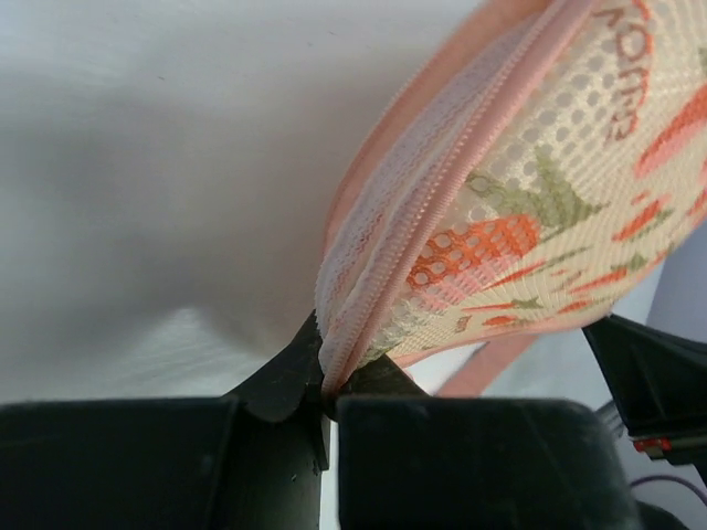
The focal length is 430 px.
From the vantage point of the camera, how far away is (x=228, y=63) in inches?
5.56

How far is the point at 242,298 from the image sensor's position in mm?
169

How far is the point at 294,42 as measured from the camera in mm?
155

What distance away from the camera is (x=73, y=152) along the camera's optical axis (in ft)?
0.392

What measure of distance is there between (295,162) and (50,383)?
11.0cm

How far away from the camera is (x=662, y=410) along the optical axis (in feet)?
0.917

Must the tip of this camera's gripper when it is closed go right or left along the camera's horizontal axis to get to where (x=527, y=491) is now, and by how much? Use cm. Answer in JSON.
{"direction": "right", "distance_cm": 1.8}

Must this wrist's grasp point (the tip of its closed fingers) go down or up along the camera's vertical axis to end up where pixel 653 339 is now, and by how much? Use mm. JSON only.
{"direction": "down", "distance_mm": 29}

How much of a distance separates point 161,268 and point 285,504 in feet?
0.346

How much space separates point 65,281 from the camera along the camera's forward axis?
0.414ft

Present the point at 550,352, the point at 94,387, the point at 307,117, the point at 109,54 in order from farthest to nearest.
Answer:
the point at 550,352 > the point at 307,117 > the point at 94,387 > the point at 109,54

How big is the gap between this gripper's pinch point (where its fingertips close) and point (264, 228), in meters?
0.048

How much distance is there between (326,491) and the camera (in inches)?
3.22

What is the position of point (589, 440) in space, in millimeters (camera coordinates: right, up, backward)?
(17, -12, -31)

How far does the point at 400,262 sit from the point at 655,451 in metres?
0.289

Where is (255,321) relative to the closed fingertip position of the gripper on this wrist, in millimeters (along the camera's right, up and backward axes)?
(-35, -4, -26)

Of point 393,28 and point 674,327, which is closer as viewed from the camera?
point 393,28

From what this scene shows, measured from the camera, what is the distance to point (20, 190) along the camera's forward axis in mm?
114

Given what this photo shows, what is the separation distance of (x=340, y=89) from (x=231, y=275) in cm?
8.6

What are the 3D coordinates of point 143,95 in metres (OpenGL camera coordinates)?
(-0.063, 0.052, -0.127)

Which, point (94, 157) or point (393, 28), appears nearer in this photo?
point (94, 157)

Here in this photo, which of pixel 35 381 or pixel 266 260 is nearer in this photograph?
pixel 35 381

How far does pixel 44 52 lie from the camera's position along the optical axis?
4.33 inches

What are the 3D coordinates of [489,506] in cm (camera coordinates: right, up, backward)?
(0.9, -1.6, -2.9)

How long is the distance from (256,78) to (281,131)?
0.066ft

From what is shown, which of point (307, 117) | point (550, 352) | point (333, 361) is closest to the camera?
point (333, 361)
